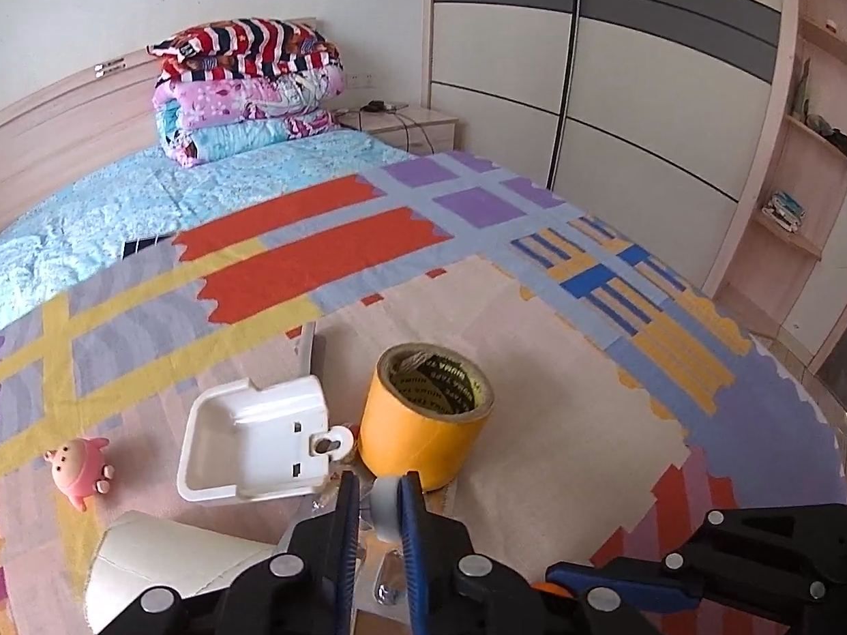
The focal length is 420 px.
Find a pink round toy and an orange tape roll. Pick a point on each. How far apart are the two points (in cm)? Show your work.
Pink round toy: at (80, 470), depth: about 14.6 cm
Orange tape roll: at (425, 427), depth: about 13.8 cm
Offset across the image: about 14.7 cm
Depth offset = 14.6 - 13.8 = 0.8 cm
Total distance = sqrt(offset across the image^2 + depth offset^2) = sqrt(14.7^2 + 0.8^2) = 14.7 cm
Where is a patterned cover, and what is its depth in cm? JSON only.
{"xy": [637, 415], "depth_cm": 19.3}
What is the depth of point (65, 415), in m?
0.187
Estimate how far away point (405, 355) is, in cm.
16.0
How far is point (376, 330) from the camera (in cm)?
22.7
